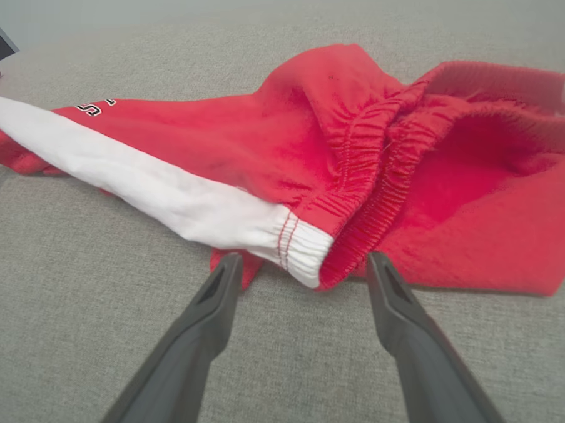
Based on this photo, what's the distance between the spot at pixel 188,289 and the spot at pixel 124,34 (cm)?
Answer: 40.0 centimeters
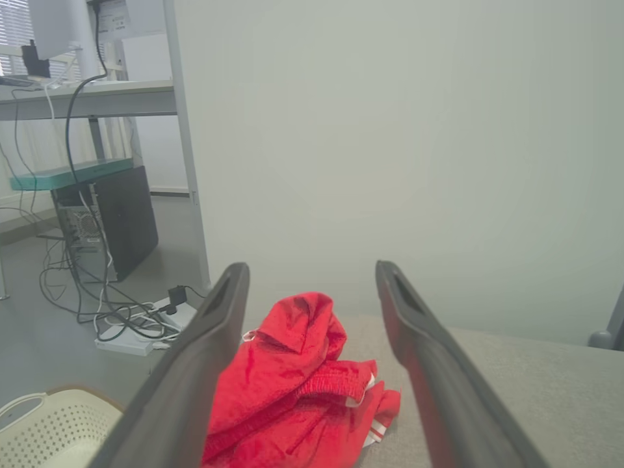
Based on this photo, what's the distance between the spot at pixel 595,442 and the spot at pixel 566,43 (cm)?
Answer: 61.0 centimeters
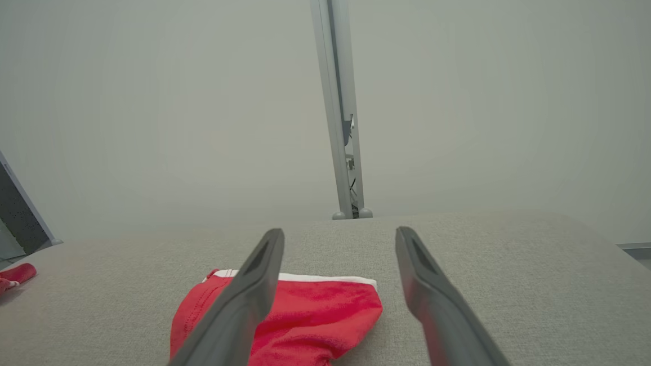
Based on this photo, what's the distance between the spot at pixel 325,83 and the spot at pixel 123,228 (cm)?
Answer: 77.2 centimeters
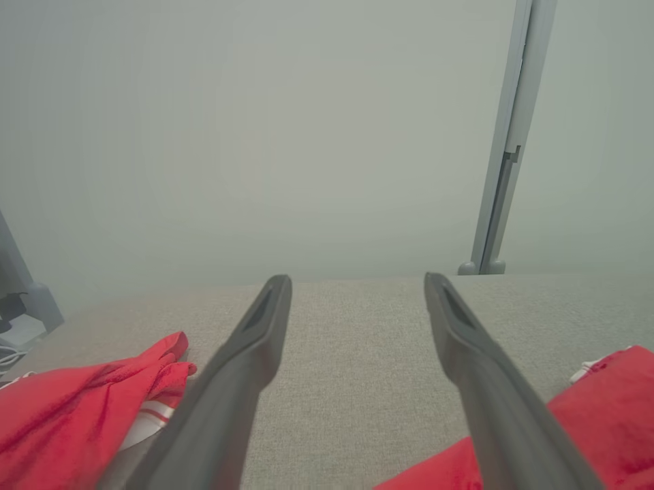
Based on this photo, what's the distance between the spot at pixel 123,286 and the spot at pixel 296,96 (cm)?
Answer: 54.6 centimeters
